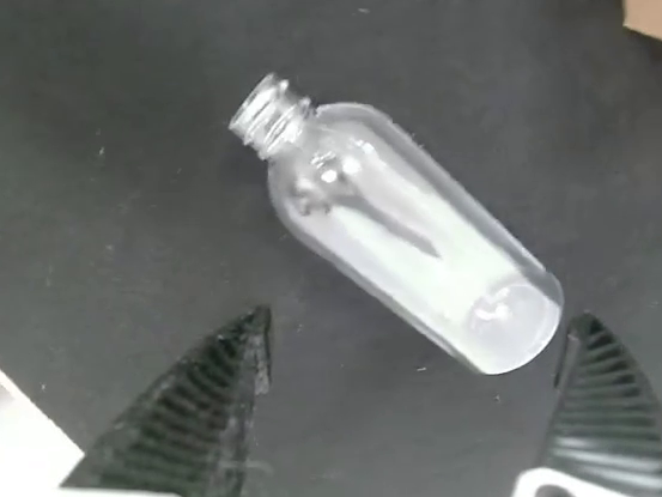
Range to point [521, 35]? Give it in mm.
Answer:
Looks like 155 mm.
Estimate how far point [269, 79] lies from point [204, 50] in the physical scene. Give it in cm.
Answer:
Close to 1.9 cm.
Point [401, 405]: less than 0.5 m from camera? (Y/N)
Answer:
Y
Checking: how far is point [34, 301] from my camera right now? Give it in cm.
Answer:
18.4 cm or so.
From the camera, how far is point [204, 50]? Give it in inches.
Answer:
Roughly 5.9 in.
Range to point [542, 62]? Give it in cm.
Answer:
Depth: 15.9 cm.
